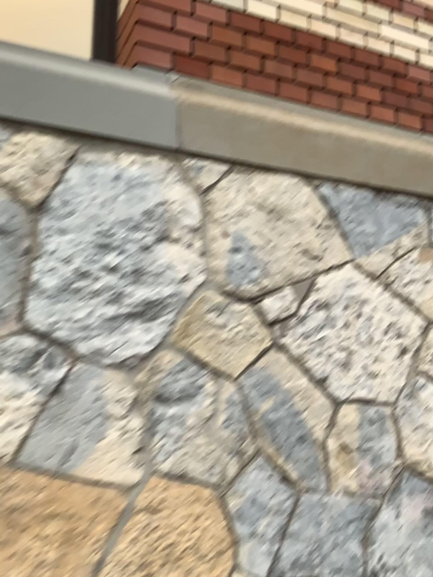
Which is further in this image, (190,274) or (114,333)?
(190,274)

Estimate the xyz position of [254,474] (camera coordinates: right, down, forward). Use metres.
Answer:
(0.11, 0.53, 1.70)

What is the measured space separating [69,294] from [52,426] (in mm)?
338

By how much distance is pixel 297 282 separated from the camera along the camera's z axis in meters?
1.88

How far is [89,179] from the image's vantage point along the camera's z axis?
166cm

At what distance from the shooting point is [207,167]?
71.6 inches

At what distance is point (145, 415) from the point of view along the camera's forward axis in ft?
5.24

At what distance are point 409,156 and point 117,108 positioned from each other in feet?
3.57

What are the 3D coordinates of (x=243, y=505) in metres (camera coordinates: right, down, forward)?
(0.08, 0.61, 1.67)

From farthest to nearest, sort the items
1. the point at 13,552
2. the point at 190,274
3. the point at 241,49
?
the point at 241,49, the point at 190,274, the point at 13,552

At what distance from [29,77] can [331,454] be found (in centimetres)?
138

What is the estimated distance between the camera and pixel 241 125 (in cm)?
191

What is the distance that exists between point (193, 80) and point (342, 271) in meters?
0.80

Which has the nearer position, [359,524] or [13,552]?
[13,552]

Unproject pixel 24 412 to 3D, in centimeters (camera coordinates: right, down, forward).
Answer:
(-47, 30, 147)

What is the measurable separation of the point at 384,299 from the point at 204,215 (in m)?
0.69

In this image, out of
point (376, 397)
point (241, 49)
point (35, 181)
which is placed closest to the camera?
point (35, 181)

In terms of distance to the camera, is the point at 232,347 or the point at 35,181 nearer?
the point at 35,181

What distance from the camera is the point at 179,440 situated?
1626mm

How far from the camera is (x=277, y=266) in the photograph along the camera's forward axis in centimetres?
186

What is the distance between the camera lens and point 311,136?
201cm

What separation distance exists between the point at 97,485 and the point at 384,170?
4.65ft

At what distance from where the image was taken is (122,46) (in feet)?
6.38
